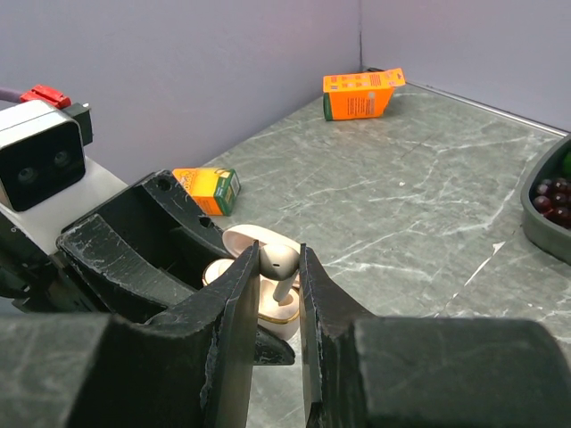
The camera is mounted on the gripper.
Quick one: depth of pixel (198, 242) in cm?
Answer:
Pixel (198, 242) sits about 19.5 cm away.
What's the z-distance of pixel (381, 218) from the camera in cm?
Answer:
That's 55.0 cm.
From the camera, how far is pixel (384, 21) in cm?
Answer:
Roughly 80.3 cm.
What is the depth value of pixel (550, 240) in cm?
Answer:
The camera is 44.3 cm from pixel (550, 240).
